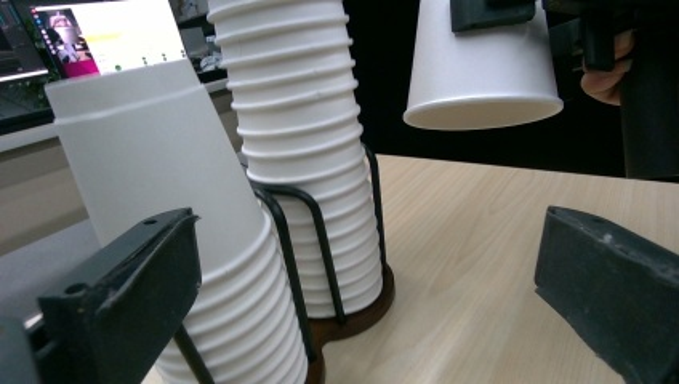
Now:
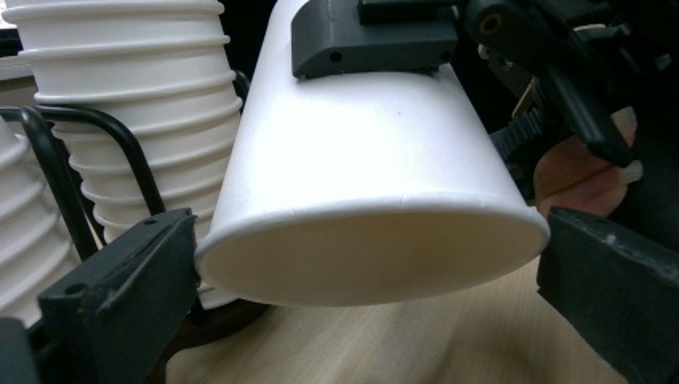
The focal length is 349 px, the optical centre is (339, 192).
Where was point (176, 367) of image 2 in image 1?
[329, 353]
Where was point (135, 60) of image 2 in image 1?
[319, 155]
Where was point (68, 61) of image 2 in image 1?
[282, 160]
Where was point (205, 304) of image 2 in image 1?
[347, 309]
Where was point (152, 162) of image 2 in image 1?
[325, 215]
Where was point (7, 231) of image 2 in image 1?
[272, 263]
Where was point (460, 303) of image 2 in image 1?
[538, 308]
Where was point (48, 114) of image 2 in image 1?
[271, 191]
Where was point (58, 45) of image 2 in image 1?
[278, 151]
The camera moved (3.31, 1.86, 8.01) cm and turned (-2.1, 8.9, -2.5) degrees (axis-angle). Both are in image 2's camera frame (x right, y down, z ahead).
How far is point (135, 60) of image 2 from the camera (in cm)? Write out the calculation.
In image 1: (319, 155)
Lens distortion: small
With the camera's turn undone = (319, 155) rotated by (2.1, -8.9, 2.5) degrees = (265, 139)
Shift in x = 265 − 135 = 130 px
Pixels from centre = 265 − 339 = -74 px
Depth = (focal length × move right − pixels from centre × move ahead) / shift = (349 × 3.31 − (-74) × 8.01) / 130 = (1155.19 − (-592.74)) / 130 = 1747.93 / 130 = 13.4 cm
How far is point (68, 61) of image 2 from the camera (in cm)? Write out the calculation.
In image 1: (282, 160)
Lens distortion: small
With the camera's turn undone = (282, 160) rotated by (2.1, -8.9, 2.5) degrees = (226, 142)
Shift in x = 226 − 68 = 158 px
Pixels from centre = 226 − 339 = -113 px
Depth = (focal length × move right − pixels from centre × move ahead) / shift = (349 × 3.31 − (-113) × 8.01) / 158 = (1155.19 − (-905.13)) / 158 = 2060.32 / 158 = 13.0 cm
